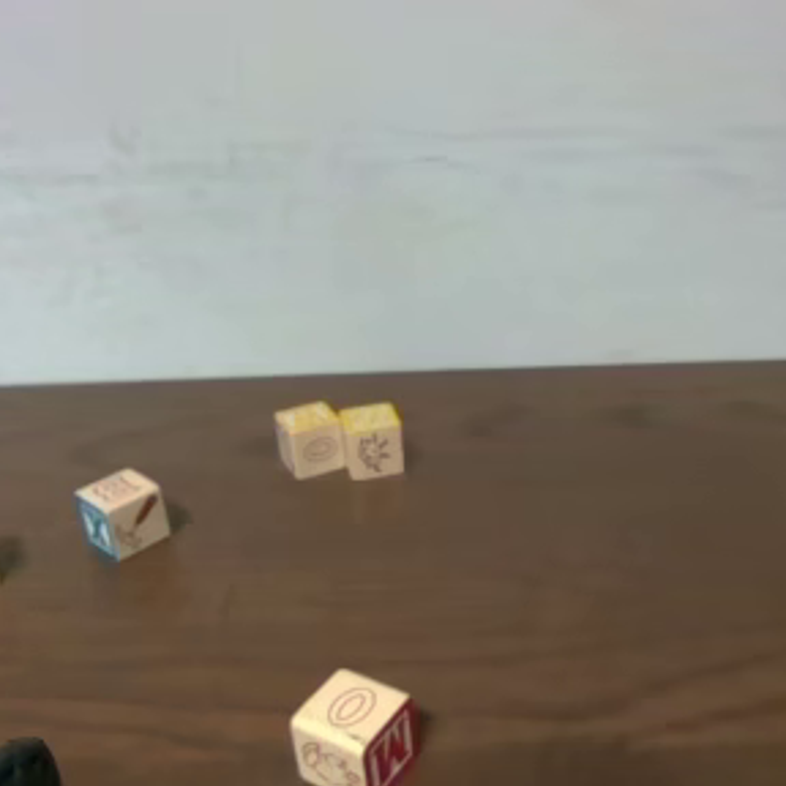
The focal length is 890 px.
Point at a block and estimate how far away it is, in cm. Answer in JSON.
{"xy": [356, 724], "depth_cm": 29.0}
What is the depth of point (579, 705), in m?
0.337
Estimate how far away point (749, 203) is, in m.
0.540
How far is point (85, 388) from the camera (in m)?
0.600
